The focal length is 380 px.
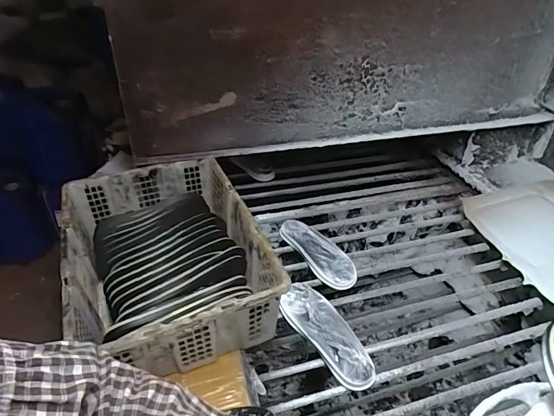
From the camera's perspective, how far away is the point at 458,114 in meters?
1.172

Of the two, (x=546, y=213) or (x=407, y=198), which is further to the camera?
(x=407, y=198)

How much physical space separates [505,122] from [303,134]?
2.349 ft

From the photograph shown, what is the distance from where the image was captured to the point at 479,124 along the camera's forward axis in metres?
1.221

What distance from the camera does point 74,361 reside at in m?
0.308

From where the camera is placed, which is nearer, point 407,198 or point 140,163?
point 140,163

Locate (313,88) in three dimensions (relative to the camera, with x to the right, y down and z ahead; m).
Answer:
(0.095, -0.309, 0.981)

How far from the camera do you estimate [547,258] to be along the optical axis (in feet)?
3.143

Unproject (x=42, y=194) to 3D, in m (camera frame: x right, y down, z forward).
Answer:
(-1.063, -0.062, 1.728)

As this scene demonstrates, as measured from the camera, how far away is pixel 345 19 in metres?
0.907

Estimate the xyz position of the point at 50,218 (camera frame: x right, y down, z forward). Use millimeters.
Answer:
(-1086, 50, 1821)

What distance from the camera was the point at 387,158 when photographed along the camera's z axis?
57.43 inches

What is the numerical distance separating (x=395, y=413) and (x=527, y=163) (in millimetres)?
1062

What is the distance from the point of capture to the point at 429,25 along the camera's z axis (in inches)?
38.84

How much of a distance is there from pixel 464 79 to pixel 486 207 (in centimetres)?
38.6

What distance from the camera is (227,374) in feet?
2.225

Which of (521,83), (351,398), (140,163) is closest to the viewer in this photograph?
(140,163)

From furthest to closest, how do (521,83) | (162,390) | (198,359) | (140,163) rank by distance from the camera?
(521,83) > (140,163) > (198,359) > (162,390)

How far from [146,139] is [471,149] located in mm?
1035

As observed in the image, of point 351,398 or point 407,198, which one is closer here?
point 351,398

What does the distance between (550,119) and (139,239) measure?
4.347ft

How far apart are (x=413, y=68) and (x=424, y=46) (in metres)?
0.060

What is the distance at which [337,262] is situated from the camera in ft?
3.113
